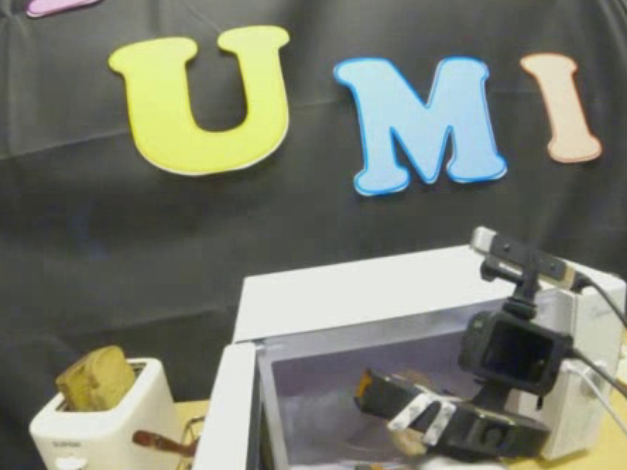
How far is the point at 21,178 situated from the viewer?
2.255 ft

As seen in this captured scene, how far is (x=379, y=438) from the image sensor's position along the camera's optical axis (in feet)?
1.717

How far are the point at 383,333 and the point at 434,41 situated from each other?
0.815 m

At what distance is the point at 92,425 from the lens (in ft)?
1.334

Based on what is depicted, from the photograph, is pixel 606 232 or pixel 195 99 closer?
pixel 195 99

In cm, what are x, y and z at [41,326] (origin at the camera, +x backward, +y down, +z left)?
(-69.4, 18.2, 49.0)

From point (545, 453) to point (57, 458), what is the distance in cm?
60.0

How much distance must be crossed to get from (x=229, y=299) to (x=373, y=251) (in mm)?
298

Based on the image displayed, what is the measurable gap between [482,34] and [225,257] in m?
0.846

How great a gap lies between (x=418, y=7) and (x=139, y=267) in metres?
0.891

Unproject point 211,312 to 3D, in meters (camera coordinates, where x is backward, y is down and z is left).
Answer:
(-0.778, 0.157, 0.182)

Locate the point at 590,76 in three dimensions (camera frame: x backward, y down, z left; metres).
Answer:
(-0.986, -0.500, -0.763)

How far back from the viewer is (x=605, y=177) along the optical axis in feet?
3.223

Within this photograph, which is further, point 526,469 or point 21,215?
point 21,215

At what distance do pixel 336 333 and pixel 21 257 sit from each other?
0.611 metres

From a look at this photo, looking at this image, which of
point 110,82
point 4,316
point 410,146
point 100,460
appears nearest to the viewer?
point 100,460

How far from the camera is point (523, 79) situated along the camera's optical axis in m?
0.957

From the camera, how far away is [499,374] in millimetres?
306

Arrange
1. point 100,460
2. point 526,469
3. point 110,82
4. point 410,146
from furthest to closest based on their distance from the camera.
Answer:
1. point 410,146
2. point 110,82
3. point 526,469
4. point 100,460

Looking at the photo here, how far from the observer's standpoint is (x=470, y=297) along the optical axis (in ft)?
1.466

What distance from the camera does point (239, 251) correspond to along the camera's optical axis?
79.9 cm

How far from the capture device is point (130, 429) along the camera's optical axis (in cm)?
43.1

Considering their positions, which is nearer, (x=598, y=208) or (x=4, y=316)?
(x=4, y=316)
